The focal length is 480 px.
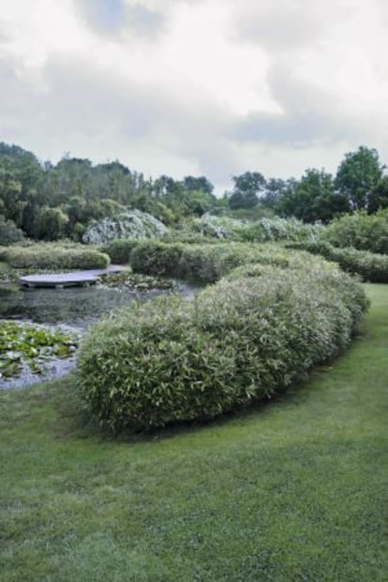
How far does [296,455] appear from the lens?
2.76 meters

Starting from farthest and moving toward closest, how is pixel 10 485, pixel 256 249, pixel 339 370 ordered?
pixel 256 249 > pixel 339 370 > pixel 10 485

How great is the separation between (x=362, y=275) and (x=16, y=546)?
10.7 metres

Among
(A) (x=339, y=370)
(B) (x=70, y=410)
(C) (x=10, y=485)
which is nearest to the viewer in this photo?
(C) (x=10, y=485)

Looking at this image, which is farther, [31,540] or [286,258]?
[286,258]

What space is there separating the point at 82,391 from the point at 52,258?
12.3m

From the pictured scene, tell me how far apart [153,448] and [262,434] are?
704mm

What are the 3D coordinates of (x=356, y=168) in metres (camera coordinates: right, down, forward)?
(10.64, -8.03, 31.72)

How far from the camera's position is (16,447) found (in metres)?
3.16

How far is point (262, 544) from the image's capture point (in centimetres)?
201

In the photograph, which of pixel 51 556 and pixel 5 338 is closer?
pixel 51 556

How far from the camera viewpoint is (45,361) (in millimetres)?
5270

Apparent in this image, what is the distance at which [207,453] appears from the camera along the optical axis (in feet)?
9.43

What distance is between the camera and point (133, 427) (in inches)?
131

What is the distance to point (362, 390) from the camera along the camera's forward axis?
3898mm

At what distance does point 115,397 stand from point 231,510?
4.10ft

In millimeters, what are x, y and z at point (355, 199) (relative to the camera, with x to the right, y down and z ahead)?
(9997, -5679, 29984)

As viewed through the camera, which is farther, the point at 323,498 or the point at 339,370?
the point at 339,370

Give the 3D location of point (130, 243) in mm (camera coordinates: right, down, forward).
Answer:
(-2153, -1626, 16500)

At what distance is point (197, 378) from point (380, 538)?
5.27 ft

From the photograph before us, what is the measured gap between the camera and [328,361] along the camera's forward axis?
4801 mm

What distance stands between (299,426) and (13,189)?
20.4m

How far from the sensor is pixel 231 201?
163ft
